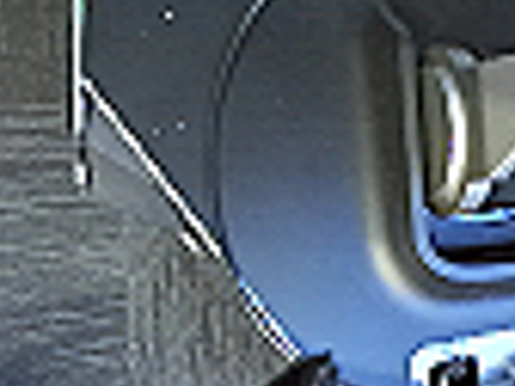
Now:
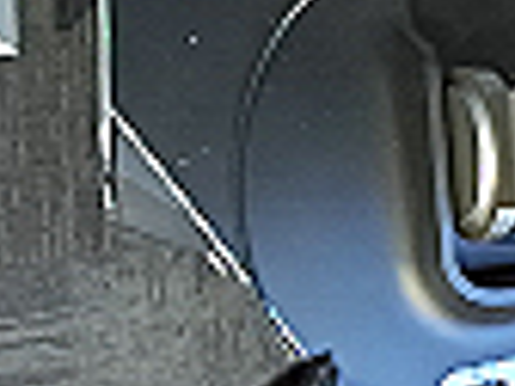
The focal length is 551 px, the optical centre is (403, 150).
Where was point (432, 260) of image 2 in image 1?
[402, 235]
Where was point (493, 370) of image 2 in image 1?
[463, 346]
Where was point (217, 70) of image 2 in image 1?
[192, 45]
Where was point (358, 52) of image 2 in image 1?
[334, 31]
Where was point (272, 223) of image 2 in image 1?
[246, 198]
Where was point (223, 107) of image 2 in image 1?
[198, 82]
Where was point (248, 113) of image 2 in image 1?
[223, 88]
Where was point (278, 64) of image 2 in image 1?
[254, 39]
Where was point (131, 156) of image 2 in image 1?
[107, 130]
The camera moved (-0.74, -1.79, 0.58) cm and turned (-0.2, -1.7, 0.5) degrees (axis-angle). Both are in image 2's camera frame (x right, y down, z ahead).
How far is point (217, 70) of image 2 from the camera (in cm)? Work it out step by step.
Same point in image 1: (192, 45)
Lens distortion: small
Without the rotation = (192, 45) rotated by (0.2, 1.7, -0.5) degrees = (210, 46)
Shift in y = 46 - 70 = -24 px
Pixels from centre = 46 - 150 = -104 px
Depth = (focal length * move down - pixels from centre * move ahead) / shift = (551 * (-1.79) - (-104) * 0.58) / (-24) = (-986.29 - (-60.32)) / (-24) = -925.97 / (-24) = 38.6 cm
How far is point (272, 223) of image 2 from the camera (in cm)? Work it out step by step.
Same point in image 1: (246, 198)
Lens distortion: small
Without the rotation = (246, 198) rotated by (0.2, 1.7, -0.5) degrees = (264, 197)
Shift in y = 197 - 223 = -26 px
Pixels from centre = 197 - 150 = 47 px
Depth = (focal length * move down - pixels from centre * move ahead) / shift = (551 * (-1.79) - 47 * 0.58) / (-26) = (-986.29 - 27.26) / (-26) = -1013.55 / (-26) = 39.0 cm
